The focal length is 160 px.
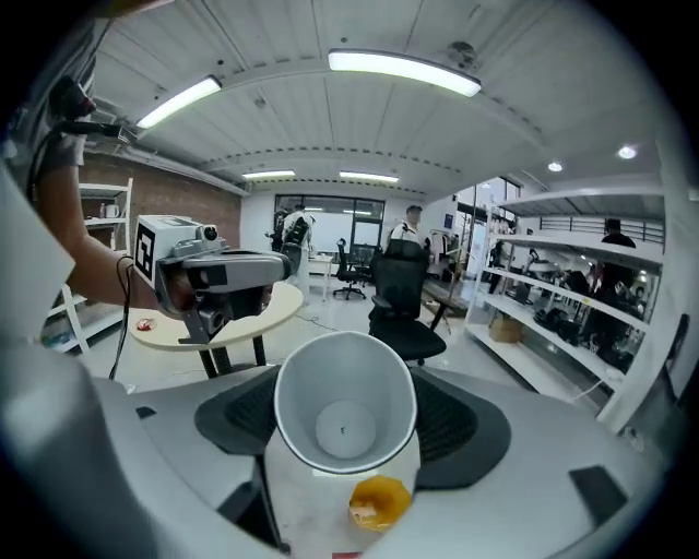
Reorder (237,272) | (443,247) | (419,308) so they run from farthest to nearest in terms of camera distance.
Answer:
(443,247) → (419,308) → (237,272)

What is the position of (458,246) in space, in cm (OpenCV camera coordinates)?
(376.4, -131.4, 483.8)

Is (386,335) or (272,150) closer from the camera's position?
(386,335)

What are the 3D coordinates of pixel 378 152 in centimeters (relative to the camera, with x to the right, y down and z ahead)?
(64.2, -261.6, 269.7)

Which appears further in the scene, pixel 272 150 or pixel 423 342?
pixel 272 150

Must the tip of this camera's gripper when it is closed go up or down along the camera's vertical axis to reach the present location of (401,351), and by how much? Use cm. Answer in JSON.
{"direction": "down", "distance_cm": 39.0}

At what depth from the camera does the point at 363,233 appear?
534.3 centimetres

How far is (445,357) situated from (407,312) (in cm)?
83.7

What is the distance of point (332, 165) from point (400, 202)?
2526mm

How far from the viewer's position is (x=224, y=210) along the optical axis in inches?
157.51

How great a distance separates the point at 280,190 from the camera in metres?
4.756

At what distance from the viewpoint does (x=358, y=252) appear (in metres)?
5.342

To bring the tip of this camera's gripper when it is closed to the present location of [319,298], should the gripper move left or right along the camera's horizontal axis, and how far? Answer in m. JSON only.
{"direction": "left", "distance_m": 0.526}

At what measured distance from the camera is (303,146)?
8.568ft

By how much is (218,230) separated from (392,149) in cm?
484.2

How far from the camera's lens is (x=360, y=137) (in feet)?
7.354

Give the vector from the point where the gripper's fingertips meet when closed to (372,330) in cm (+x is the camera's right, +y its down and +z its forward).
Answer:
(22.8, 31.3, 120.1)

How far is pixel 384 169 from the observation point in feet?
11.258

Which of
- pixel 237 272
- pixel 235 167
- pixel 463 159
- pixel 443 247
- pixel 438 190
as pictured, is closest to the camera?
pixel 237 272

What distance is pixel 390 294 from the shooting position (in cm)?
142.4

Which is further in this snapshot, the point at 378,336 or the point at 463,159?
the point at 463,159

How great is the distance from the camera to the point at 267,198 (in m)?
4.819

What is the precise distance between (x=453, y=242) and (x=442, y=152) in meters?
3.298

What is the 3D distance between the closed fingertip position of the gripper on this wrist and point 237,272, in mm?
119

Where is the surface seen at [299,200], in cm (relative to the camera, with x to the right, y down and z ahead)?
(-151.5, -280.9, 499.8)

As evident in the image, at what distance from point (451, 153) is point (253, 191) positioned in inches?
221.79

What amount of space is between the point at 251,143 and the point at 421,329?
4.069 meters
